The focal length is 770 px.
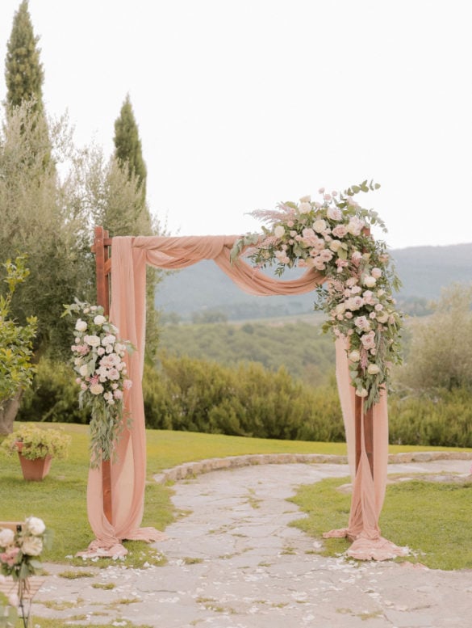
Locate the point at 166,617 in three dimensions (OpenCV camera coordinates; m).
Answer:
(-0.46, 1.99, 5.04)

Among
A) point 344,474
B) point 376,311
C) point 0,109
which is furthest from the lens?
point 0,109

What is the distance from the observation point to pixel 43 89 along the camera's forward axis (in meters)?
14.9

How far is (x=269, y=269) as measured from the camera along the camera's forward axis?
729 centimetres

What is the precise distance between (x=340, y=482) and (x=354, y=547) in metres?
3.90

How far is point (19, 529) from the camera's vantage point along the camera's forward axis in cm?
351

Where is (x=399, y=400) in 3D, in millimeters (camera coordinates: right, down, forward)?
(4074, 2148, 19031)

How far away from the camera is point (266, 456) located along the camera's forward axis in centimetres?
1308

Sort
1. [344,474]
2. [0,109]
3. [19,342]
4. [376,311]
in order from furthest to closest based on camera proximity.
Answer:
[0,109] > [344,474] > [19,342] > [376,311]

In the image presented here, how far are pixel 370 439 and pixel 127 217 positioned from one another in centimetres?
731

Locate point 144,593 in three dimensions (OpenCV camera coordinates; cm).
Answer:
(-67, 204, 560)

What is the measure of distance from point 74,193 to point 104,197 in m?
0.50

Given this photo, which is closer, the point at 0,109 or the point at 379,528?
the point at 379,528

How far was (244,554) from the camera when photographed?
22.4 feet

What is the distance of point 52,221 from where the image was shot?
39.6 ft

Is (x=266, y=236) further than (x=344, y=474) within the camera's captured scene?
No

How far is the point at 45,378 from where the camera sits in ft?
57.0

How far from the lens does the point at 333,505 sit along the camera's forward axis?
29.1ft

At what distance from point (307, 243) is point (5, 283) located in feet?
22.4

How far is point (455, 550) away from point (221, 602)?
2433mm

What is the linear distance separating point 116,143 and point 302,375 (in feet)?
66.0

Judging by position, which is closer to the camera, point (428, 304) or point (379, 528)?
point (379, 528)

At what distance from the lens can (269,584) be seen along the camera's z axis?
5.85 m
